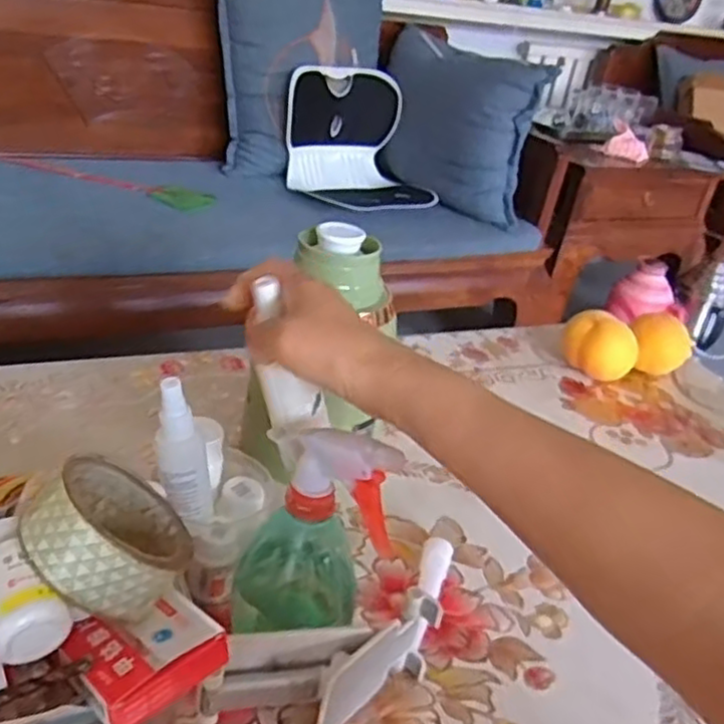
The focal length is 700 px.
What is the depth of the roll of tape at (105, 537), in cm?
39.7
